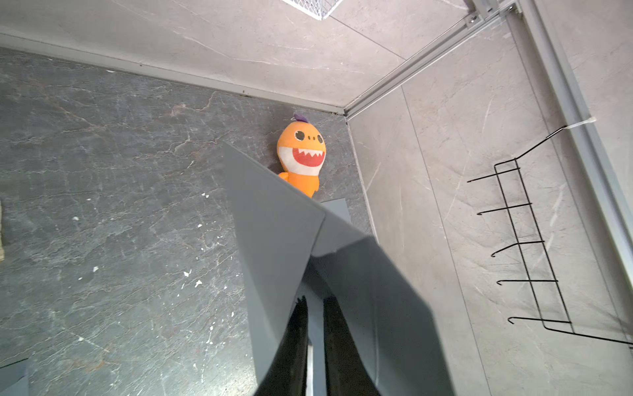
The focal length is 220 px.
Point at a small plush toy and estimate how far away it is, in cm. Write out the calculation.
Location: (300, 145)
Opposite edges: (279, 138), (321, 166)
Apparent span = sqrt((321 - 279)^2 + (166 - 138)^2) = 50 px
Real span: about 10.9 cm
Distance from the camera = focal length * real span / apparent span = 220 * 10.9 / 50 = 48.0 cm
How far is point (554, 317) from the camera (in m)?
0.47
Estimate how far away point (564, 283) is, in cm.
45.1
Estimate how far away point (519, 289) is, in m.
0.51
